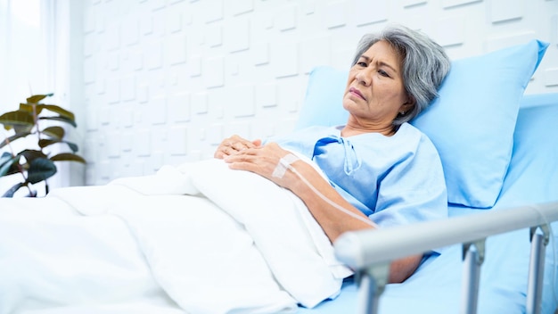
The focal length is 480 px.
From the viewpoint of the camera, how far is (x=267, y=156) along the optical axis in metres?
1.27

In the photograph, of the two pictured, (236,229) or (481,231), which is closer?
(481,231)

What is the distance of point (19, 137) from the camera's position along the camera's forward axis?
10.8 feet

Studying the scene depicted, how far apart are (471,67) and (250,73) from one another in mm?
1400

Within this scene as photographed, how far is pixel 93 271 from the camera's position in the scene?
0.85 meters

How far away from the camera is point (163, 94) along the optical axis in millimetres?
3148

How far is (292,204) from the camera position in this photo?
1133 millimetres

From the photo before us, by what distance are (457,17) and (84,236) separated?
160 centimetres

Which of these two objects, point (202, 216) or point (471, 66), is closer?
point (202, 216)

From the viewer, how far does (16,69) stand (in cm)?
356

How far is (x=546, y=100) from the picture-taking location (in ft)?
4.70

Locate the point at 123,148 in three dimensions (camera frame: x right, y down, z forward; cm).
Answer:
(-110, -6, 344)

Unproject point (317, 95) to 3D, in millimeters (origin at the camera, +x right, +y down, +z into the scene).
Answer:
(149, -235, 1865)

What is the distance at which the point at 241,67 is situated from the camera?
8.89 feet

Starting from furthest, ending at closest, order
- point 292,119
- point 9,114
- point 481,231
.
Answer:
point 9,114, point 292,119, point 481,231

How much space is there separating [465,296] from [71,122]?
133 inches

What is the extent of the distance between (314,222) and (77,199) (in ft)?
1.73

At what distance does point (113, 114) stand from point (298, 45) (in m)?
1.72

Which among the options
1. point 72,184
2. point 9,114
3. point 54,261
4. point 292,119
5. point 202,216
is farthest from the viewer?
point 72,184

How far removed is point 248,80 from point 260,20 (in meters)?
0.33

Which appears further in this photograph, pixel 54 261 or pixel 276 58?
pixel 276 58

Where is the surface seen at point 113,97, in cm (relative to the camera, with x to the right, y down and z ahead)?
(-120, -43, 352)

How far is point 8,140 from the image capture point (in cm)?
325
